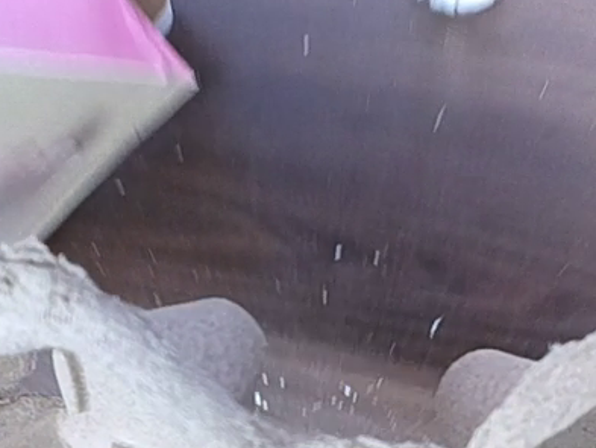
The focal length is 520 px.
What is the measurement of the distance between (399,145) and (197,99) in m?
0.146

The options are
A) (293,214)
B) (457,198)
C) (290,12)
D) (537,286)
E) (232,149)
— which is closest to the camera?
(537,286)

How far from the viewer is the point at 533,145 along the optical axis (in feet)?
0.914

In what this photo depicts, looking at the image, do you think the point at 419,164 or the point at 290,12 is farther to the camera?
the point at 290,12

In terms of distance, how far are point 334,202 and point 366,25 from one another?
0.446 ft

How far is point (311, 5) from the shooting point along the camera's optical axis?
0.360 m

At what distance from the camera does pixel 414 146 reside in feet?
0.976

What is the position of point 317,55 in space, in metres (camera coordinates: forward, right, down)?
(0.340, 0.013, -0.115)

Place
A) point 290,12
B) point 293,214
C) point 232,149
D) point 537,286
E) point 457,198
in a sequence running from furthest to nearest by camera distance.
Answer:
point 290,12 → point 232,149 → point 293,214 → point 457,198 → point 537,286

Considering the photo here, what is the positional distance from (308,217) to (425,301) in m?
0.083

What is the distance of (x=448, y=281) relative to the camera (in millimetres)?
264

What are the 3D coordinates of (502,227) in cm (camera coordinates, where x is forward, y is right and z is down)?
(26.7, 11.2, 0.1)

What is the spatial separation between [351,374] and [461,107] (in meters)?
0.171

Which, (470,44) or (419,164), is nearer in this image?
(419,164)

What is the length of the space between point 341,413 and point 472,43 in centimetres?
24.5

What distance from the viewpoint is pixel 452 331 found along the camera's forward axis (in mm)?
254

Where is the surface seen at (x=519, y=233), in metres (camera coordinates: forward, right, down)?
(0.263, 0.120, 0.004)

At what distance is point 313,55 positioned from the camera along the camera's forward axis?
0.341 metres

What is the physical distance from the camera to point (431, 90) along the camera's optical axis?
1.012ft

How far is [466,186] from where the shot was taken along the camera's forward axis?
0.280 metres

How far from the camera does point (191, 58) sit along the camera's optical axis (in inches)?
14.55

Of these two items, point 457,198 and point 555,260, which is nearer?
point 555,260

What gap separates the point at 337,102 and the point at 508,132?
0.108 meters
